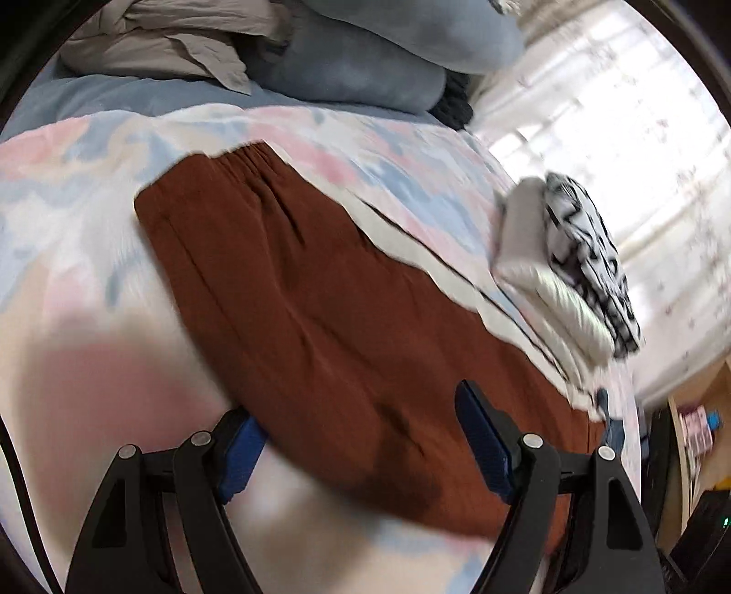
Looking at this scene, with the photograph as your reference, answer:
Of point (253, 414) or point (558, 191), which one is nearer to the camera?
point (253, 414)

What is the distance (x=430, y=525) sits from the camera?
10.3 cm

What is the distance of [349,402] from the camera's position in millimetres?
108

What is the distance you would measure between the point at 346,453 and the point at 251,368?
0.047 meters

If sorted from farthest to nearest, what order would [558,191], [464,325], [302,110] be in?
[558,191] > [302,110] > [464,325]

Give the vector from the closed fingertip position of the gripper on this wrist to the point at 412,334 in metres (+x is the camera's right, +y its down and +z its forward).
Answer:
(0.026, -0.022, 0.021)

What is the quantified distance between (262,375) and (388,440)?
2.29 inches

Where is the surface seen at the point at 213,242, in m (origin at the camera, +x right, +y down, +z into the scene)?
(-0.062, -0.028, 0.101)

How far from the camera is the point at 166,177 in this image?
10.2 centimetres

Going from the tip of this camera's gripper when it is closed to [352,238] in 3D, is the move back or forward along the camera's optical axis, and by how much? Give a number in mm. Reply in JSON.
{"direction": "forward", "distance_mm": 28}

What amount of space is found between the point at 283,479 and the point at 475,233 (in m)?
0.325

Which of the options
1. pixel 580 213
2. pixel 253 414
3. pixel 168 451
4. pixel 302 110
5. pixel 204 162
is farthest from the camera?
pixel 580 213

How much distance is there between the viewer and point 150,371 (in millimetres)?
75

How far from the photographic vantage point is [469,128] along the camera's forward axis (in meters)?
1.020

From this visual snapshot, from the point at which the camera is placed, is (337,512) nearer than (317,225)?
Yes

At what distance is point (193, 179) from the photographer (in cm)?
10.9

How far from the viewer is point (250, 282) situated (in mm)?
101

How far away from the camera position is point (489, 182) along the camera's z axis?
56.1 cm

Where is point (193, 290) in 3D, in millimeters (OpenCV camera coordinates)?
(-64, -7, 91)

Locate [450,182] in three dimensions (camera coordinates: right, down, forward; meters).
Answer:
(0.127, -0.188, 0.373)

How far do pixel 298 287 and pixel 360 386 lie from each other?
5.2 centimetres

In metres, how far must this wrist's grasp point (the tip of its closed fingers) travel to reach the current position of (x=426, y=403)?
0.033

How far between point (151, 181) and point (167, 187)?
0.058 feet

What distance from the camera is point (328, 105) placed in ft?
1.154

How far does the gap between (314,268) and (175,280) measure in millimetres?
66

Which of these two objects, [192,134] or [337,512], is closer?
[337,512]

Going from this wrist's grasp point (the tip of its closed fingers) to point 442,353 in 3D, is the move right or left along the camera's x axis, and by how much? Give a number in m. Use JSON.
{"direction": "right", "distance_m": 0.046}
